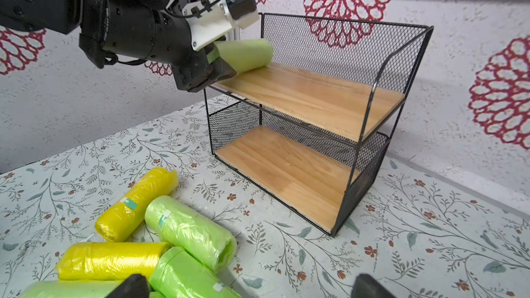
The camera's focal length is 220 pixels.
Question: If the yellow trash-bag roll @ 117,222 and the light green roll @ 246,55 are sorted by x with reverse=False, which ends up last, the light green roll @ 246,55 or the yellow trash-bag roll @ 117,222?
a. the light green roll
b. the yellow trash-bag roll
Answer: a. the light green roll

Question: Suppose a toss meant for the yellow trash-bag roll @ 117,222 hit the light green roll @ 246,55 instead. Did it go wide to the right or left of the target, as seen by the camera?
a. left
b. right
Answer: b. right

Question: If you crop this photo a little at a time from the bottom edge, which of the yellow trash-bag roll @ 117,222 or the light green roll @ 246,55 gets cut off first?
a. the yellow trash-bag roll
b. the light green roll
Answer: a. the yellow trash-bag roll

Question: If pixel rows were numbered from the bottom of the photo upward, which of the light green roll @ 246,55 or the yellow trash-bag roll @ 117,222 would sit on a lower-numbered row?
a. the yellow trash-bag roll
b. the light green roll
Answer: a. the yellow trash-bag roll

